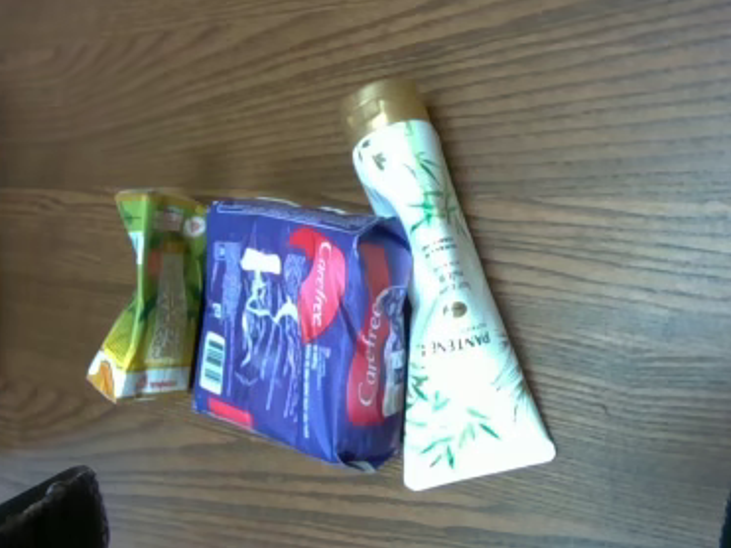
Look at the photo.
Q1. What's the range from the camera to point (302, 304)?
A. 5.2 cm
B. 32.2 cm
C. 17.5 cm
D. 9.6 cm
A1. B

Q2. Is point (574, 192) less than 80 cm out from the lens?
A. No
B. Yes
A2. B

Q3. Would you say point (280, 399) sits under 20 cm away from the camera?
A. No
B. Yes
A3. A

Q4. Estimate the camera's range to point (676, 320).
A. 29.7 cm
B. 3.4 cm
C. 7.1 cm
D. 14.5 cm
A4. A

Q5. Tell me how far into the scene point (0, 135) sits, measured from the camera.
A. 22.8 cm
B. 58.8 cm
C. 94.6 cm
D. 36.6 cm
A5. B

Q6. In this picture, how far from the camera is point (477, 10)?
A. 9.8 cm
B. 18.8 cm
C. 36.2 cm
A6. C

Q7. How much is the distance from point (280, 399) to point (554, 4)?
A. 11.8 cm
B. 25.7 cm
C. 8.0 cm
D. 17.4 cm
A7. B

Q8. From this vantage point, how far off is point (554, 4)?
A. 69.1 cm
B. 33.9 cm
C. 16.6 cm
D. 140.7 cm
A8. B

